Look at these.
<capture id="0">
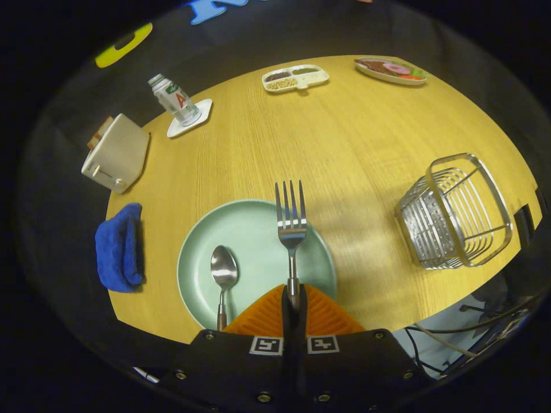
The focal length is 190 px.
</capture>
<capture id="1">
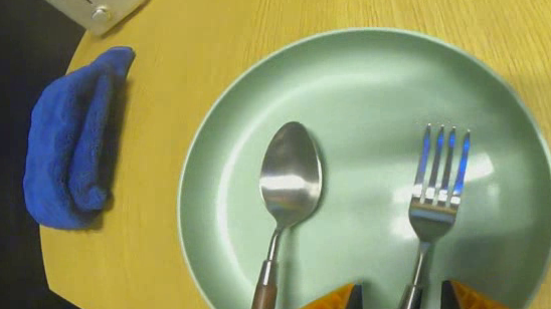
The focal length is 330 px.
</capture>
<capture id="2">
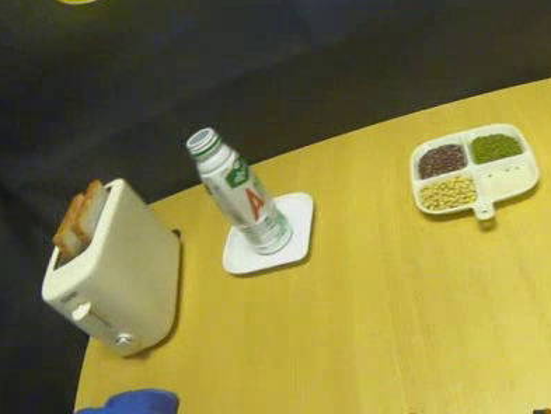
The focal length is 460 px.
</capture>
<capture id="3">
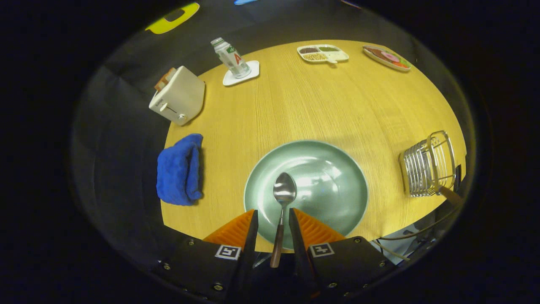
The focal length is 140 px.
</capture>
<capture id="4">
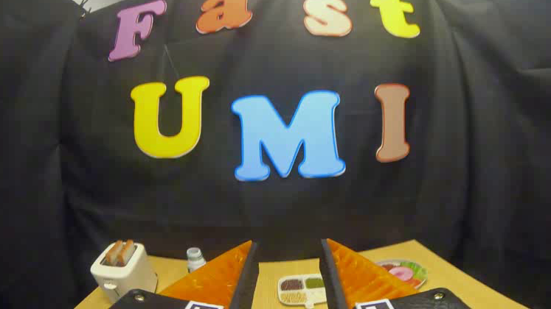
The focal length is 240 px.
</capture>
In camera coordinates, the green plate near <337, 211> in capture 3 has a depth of 8 inches.
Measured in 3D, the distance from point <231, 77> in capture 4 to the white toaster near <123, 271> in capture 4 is 28 inches.
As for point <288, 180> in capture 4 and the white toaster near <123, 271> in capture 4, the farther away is point <288, 180> in capture 4.
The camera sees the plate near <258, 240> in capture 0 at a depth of 9 inches.
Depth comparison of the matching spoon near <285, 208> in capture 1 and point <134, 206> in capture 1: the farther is point <134, 206> in capture 1.
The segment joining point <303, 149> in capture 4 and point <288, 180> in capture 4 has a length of 5 inches.
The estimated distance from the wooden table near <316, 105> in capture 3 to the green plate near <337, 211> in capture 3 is 9 inches.
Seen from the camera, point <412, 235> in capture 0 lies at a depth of 6 inches.
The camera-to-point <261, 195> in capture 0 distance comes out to 10 inches.
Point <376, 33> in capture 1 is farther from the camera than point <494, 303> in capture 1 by 3 inches.
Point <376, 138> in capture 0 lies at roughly 10 inches from the camera.
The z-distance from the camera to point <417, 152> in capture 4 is 32 inches.
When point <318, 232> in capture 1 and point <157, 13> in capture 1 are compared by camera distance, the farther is point <157, 13> in capture 1.
